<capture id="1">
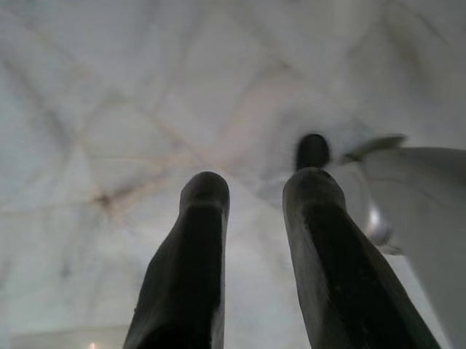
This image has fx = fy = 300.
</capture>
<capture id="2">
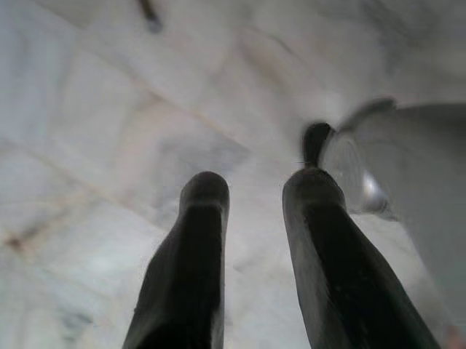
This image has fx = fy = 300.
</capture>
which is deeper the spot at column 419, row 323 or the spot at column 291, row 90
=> the spot at column 291, row 90
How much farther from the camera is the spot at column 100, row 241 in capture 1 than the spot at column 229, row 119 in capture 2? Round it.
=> 0.12 meters
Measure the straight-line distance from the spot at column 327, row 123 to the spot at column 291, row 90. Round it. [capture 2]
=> 0.09 meters
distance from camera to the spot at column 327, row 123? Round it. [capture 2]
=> 0.56 meters
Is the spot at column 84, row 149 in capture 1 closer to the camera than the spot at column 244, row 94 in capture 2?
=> no
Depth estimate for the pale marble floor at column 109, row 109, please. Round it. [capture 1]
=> 0.63 meters
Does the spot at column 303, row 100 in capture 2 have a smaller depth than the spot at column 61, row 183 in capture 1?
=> yes
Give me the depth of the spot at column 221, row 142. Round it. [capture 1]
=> 0.61 meters
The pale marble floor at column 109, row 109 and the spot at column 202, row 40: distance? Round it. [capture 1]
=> 0.24 meters
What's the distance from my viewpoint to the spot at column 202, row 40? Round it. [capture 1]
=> 0.58 meters
